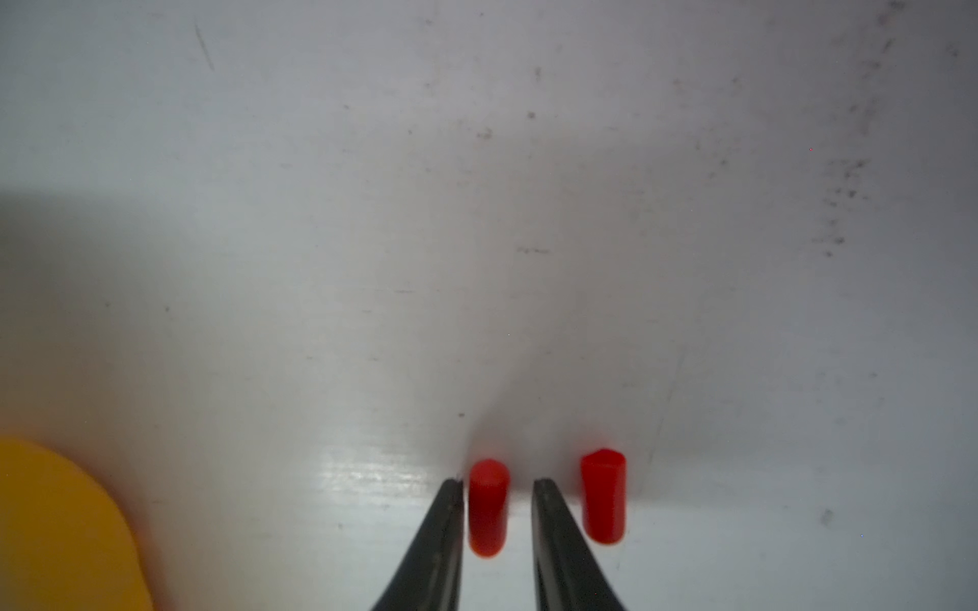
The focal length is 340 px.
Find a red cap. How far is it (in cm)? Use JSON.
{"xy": [602, 465], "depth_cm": 9.6}
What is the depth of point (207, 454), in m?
0.10
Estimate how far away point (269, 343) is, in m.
0.10
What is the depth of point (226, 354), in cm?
9.5
